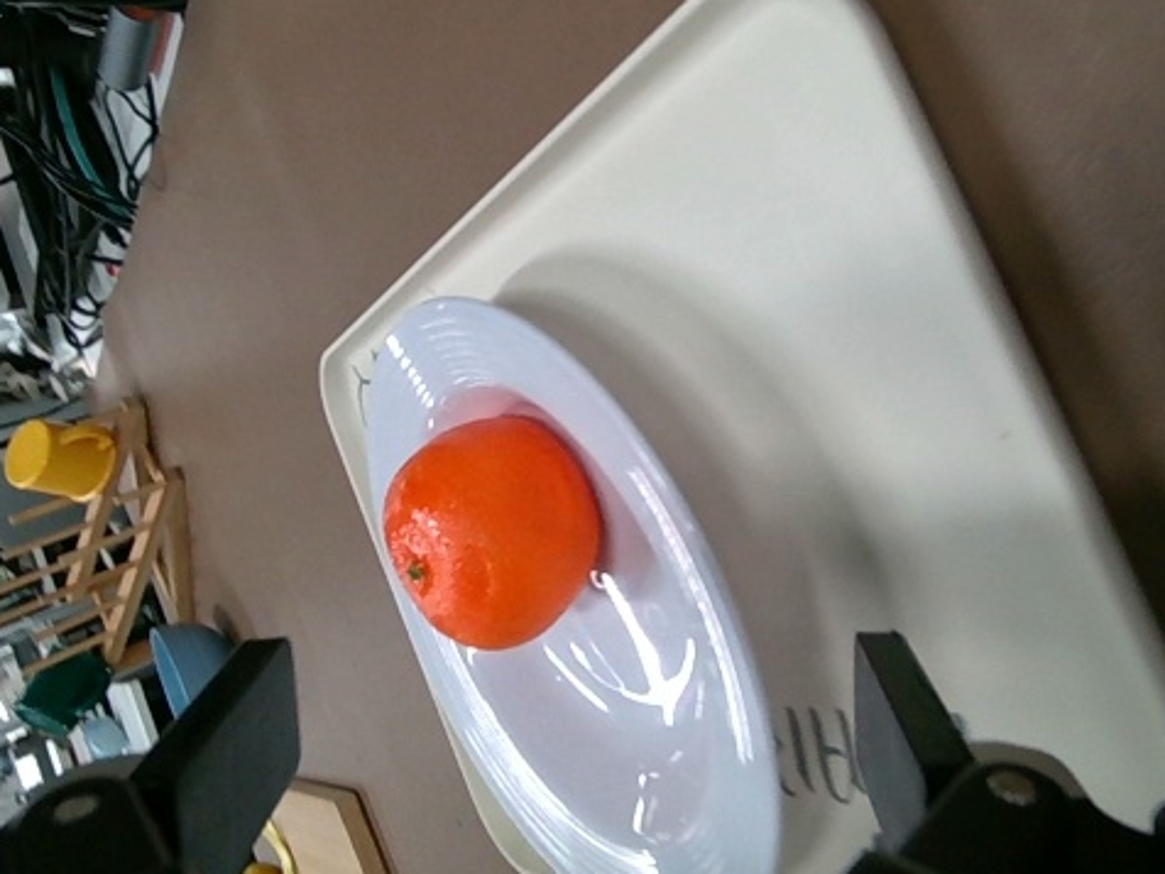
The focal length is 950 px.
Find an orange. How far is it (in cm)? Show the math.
Position in the image: (490, 507)
Edge pixels: (445, 432), (544, 629)
Apparent size = sqrt((544 - 445)**2 + (629 - 432)**2) = 220 px
Real size ~ 7.2 cm
Depth = focal length * real size / apparent size = 950 * 7.2 / 220 = 31.1 cm
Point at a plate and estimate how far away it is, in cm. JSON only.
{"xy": [615, 733], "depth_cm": 35.9}
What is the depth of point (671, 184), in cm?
25.5
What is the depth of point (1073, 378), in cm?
18.7
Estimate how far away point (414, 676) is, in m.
0.534
